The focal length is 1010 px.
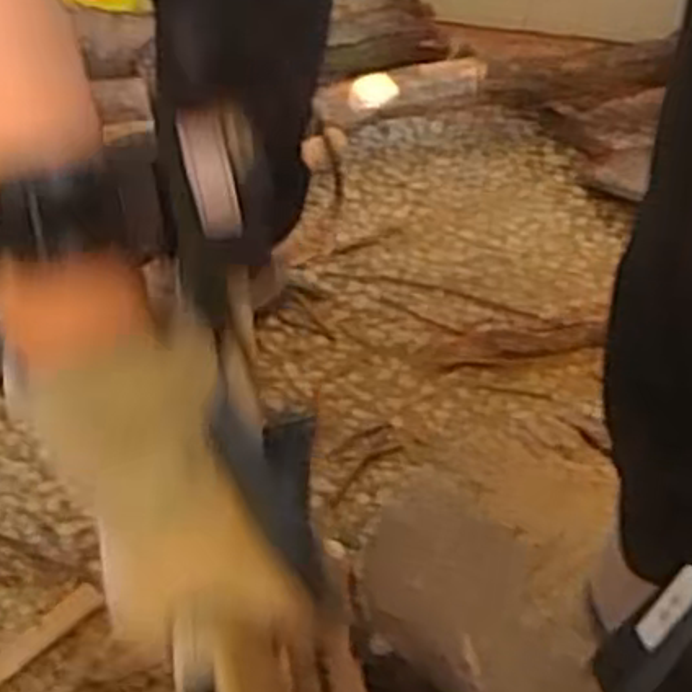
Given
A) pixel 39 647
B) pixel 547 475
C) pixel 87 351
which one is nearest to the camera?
pixel 87 351

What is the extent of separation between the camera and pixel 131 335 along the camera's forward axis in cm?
30.2

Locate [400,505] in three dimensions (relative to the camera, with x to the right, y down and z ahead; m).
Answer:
(0.026, 0.079, 0.499)

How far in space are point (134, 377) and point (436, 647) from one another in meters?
0.233

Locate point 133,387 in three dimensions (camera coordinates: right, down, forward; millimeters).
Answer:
(-64, 13, 298)

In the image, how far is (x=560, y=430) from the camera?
50.7 centimetres

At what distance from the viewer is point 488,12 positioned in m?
1.190

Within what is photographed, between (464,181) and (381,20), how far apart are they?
227 millimetres

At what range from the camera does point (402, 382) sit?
0.763 m

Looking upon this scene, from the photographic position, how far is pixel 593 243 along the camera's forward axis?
0.909 m

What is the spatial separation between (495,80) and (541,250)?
18.6cm

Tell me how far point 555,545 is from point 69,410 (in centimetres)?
24.4

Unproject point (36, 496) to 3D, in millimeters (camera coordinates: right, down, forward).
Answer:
(-204, 100, 649)

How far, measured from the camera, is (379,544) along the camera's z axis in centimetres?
49.8

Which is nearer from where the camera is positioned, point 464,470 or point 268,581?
point 268,581

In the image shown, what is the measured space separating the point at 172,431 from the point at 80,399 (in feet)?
0.095

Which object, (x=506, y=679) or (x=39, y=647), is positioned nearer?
(x=506, y=679)

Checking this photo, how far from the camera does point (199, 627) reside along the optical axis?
314 mm

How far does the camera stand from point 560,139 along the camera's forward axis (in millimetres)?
1027

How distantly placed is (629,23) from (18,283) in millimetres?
1011

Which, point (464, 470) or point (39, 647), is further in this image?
point (39, 647)

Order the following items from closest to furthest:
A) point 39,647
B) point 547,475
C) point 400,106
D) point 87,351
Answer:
point 87,351 < point 547,475 < point 39,647 < point 400,106

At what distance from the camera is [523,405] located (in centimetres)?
75.4
